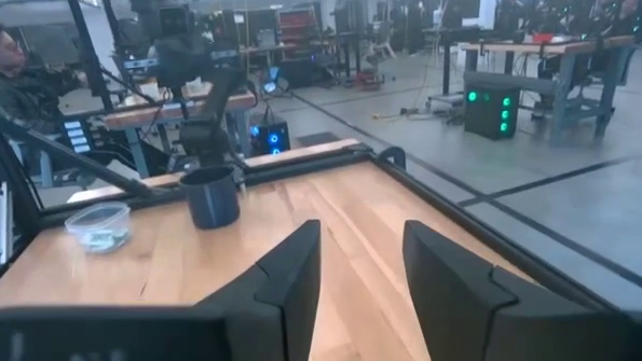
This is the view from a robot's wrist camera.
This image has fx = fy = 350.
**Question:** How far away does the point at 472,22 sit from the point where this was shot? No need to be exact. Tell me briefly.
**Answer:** From the lens, the point at 472,22 is about 13 ft away.

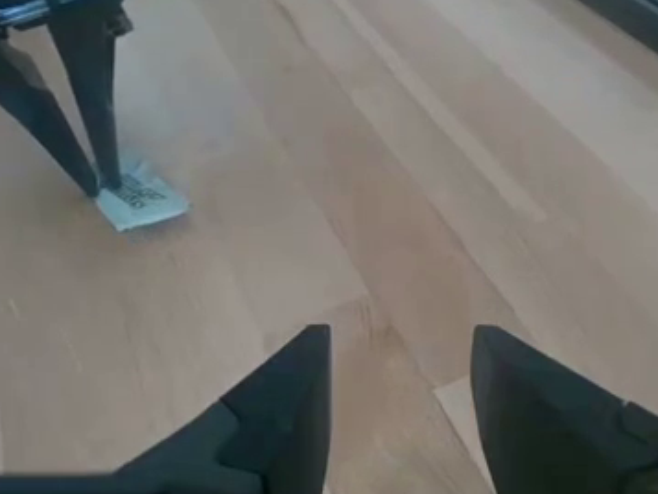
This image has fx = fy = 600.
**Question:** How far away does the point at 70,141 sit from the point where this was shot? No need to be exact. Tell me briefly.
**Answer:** From the lens, the point at 70,141 is about 1 ft away.

